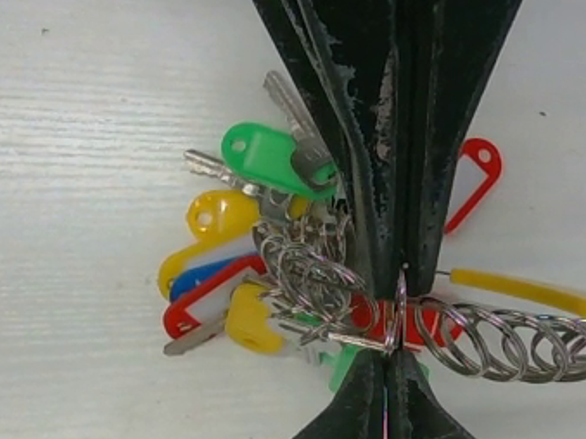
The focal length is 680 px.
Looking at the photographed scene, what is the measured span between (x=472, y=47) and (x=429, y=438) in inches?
2.39

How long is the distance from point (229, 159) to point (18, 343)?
3.99 inches

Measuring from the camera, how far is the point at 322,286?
0.572 feet

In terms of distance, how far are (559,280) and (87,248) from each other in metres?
0.191

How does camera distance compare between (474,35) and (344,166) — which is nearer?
(474,35)

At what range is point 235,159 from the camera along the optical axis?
268 mm

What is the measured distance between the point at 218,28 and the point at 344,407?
0.679 ft

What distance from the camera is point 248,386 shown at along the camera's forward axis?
0.856 ft

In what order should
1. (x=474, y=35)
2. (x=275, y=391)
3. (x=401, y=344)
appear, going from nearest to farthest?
(x=474, y=35) < (x=401, y=344) < (x=275, y=391)

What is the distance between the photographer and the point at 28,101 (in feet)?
0.883

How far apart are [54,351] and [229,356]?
62 millimetres

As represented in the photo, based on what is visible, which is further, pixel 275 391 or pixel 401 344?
pixel 275 391

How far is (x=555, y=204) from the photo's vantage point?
0.283 m

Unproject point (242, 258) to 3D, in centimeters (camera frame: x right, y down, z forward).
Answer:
(-1.7, 1.4, 24.7)

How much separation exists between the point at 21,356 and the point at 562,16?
0.262 m

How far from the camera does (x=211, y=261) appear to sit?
0.257m

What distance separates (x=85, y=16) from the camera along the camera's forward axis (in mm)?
276

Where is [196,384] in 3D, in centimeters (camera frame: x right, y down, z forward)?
(-3.6, 6.3, 25.9)

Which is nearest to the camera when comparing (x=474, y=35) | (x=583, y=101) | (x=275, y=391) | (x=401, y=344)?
(x=474, y=35)

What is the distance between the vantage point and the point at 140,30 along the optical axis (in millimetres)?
277

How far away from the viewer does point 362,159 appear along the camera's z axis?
0.120m

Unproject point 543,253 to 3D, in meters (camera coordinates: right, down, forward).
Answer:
(0.108, 0.014, 0.280)

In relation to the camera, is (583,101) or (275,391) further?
(583,101)
